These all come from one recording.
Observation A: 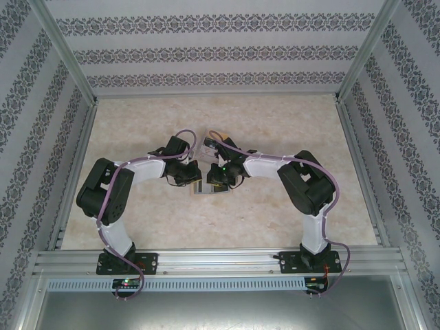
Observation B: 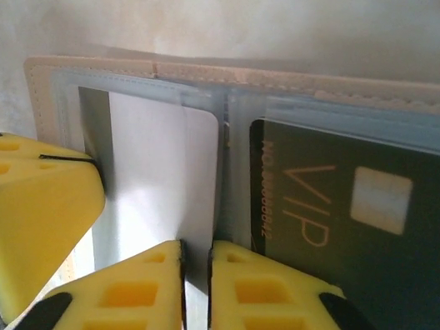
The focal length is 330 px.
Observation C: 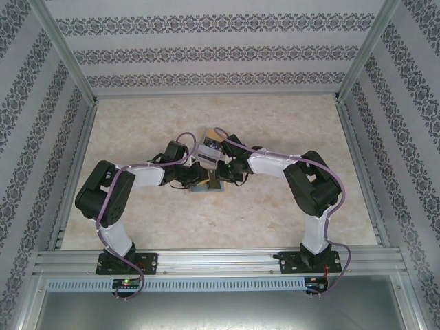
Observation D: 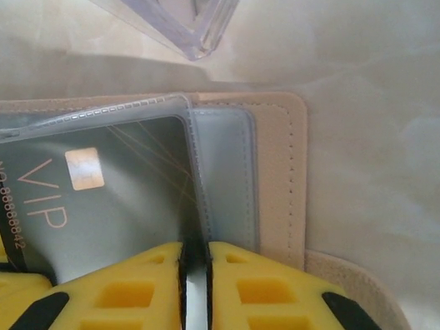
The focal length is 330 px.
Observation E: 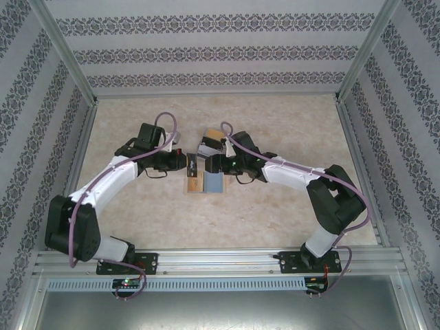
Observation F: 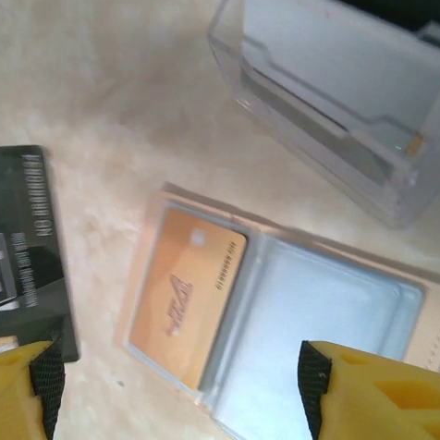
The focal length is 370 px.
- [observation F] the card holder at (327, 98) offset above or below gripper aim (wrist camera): Up: 5.5 centimeters.
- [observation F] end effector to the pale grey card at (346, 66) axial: 6.6 centimeters.
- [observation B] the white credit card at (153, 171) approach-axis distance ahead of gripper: 1.4 centimeters.
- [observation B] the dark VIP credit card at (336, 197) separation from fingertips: 4.6 centimeters.
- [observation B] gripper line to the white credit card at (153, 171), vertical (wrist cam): Up: 2.0 centimeters.
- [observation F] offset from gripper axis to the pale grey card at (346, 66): Right: 5.7 centimeters and up: 6.7 centimeters.
